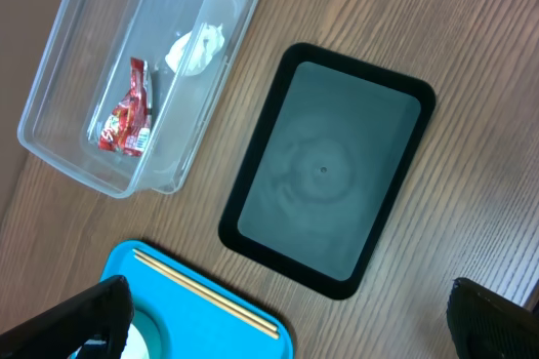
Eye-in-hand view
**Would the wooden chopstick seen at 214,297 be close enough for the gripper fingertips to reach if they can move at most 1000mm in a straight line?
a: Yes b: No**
a

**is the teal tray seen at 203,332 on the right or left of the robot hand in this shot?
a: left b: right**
a

